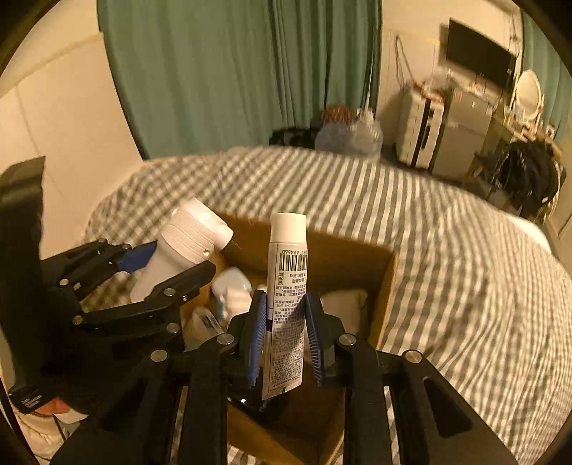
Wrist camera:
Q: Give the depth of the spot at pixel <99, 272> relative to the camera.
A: Roughly 119 millimetres.
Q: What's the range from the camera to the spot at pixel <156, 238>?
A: Roughly 268 millimetres.
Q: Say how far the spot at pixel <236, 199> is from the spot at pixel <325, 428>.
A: Roughly 339 millimetres.
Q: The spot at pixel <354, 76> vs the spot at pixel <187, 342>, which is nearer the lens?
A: The spot at pixel <187, 342>.
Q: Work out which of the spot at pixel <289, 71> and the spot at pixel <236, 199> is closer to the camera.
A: The spot at pixel <236, 199>.
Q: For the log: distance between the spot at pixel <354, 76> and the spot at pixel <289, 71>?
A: Roughly 605 millimetres.
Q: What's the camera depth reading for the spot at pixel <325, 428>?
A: Roughly 164 millimetres.
